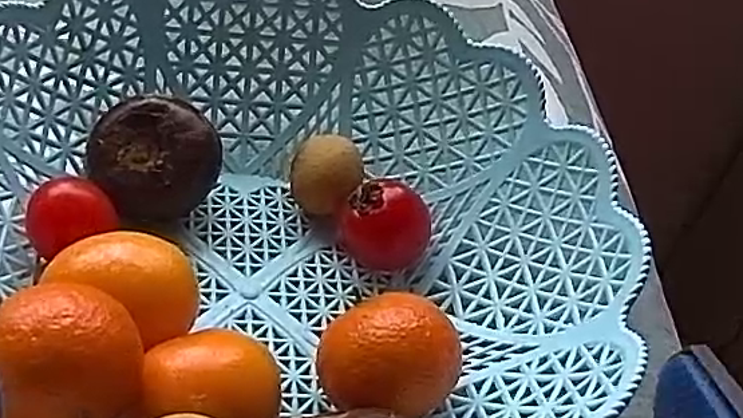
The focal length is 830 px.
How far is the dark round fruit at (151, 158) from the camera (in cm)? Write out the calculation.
True size ≈ 4.2 cm
Opposite edges: (106, 112), (198, 205)
Size in pixels = √((198 − 106)² + (205 − 112)²) = 131 px
Depth = focal length × true size / size in pixels = 830 × 4.2 / 131 = 26.6 cm
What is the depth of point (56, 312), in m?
0.171
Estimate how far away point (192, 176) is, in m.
0.256
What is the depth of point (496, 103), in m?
0.280
